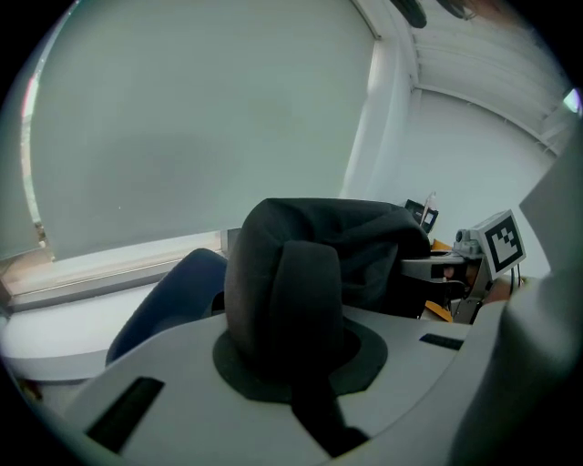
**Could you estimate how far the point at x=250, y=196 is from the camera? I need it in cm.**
58.9 centimetres.

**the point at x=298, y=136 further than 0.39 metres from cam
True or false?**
True.

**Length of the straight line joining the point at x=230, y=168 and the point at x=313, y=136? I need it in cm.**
48.2 centimetres.

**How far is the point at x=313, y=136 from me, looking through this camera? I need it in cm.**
64.9 centimetres.

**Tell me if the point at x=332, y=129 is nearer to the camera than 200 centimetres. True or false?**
True.

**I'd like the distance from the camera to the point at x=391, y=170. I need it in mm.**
1283 millimetres.

